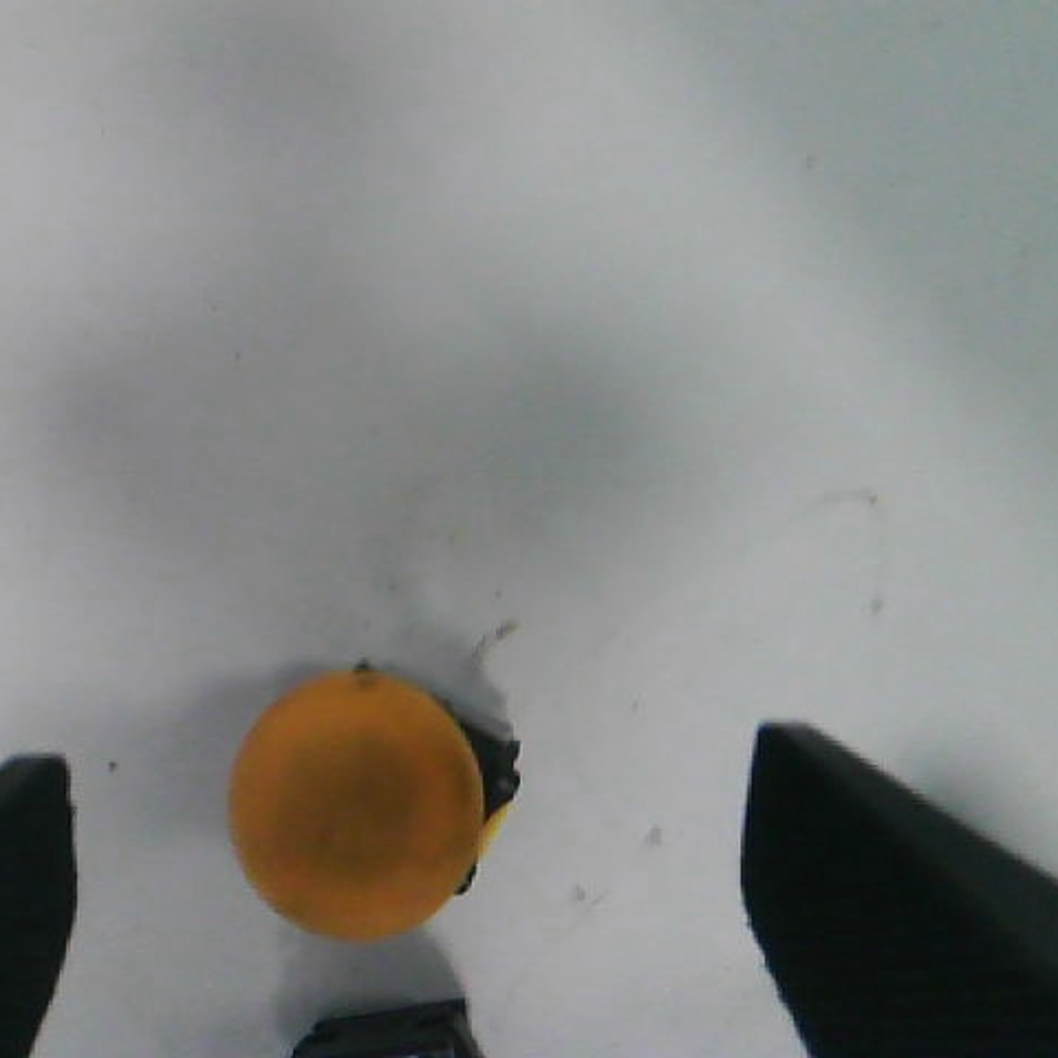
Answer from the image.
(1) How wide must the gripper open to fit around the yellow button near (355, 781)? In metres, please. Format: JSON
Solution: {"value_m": 0.037}
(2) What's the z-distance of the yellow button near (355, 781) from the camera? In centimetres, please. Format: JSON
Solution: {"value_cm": 15.7}
